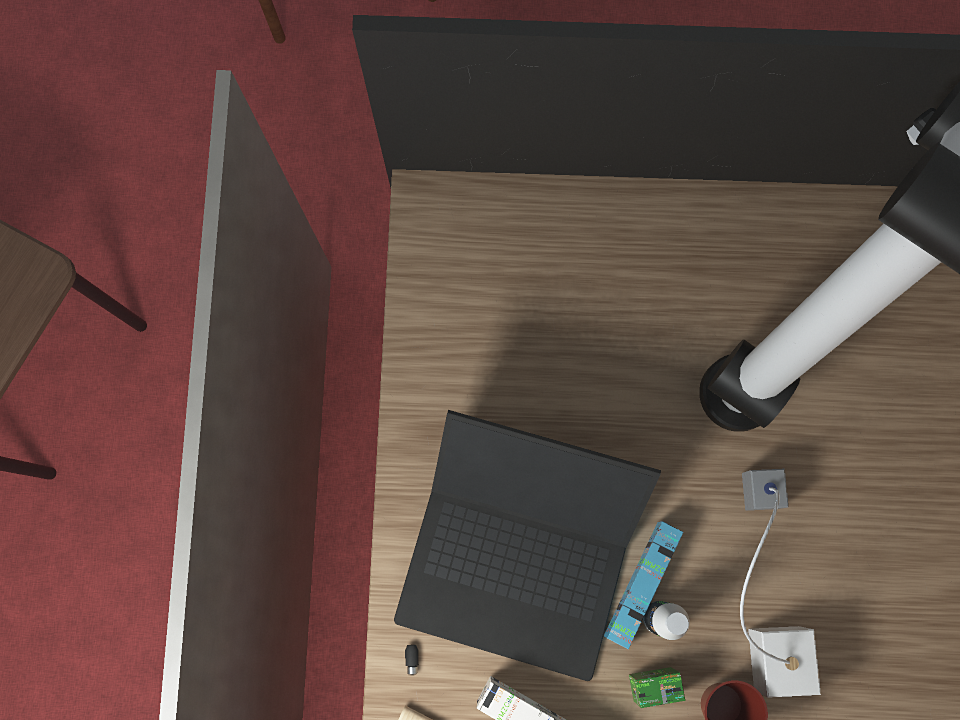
what is distance of the laptop at (522, 545) to the camera
(in feet) No need to be exact.
=> 5 ft
what is distance of the plug at (411, 659) to the camera
(in feet) No need to be exact.
=> 5 ft
what is distance of the box at (643, 584) to the camera
(in feet) No need to be exact.
=> 5 ft
what is distance of pixel (223, 545) to the camera
(in feet) No need to be exact.
=> 5 ft
what is distance of pixel (400, 622) to the camera
(in feet) No need to be exact.
=> 5 ft
what is distance of pixel (655, 684) to the camera
(in feet) No need to be exact.
=> 5 ft
At what distance from the camera does pixel (116, 158) appear? (in feet) No need to be exact.
=> 8 ft
